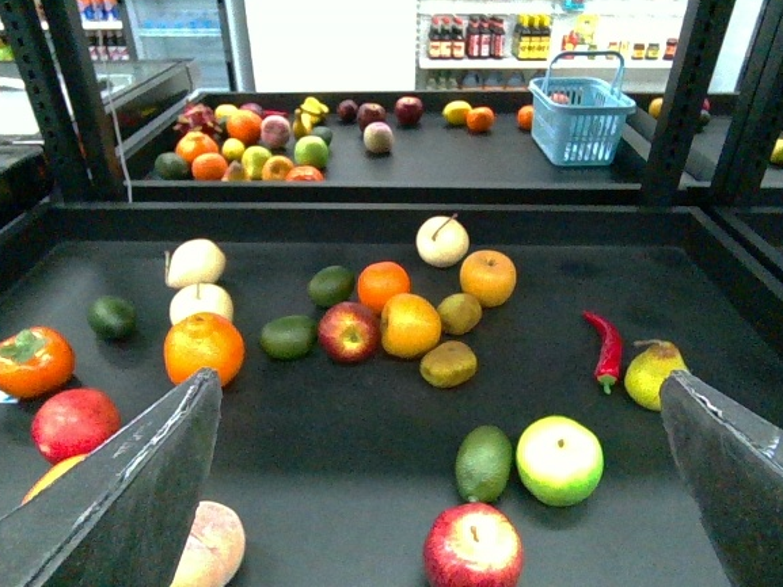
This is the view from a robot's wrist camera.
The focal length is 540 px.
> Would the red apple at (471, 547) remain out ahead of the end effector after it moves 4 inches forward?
yes
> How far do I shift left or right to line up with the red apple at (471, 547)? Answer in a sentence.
Lining my fingers up with the red apple at (471, 547) takes a sideways move of 2.2 inches right.
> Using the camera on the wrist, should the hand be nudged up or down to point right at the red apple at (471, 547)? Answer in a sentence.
Seen from the hand camera, aiming at the red apple at (471, 547) calls for a shift down.
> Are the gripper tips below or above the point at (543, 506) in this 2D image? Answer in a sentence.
In the 2D image, the gripper tips are above the point at (543, 506).
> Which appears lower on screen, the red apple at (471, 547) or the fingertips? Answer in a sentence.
In the picture, the red apple at (471, 547) appears lower than the fingertips.
